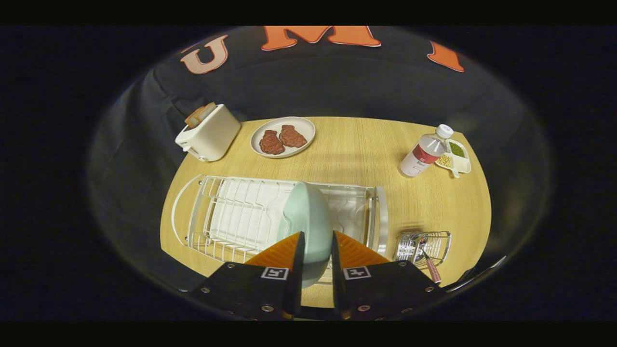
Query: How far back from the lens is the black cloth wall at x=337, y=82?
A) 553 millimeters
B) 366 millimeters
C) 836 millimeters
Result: B
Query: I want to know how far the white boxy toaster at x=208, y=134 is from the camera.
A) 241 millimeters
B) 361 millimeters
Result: B
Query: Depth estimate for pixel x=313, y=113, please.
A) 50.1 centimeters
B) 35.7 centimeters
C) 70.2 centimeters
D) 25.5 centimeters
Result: A
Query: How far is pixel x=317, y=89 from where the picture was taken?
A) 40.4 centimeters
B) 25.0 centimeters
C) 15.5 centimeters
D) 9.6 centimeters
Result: A
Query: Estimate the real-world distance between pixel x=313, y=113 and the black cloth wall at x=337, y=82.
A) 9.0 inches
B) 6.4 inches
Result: B
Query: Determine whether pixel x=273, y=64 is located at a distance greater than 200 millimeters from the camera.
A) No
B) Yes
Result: B
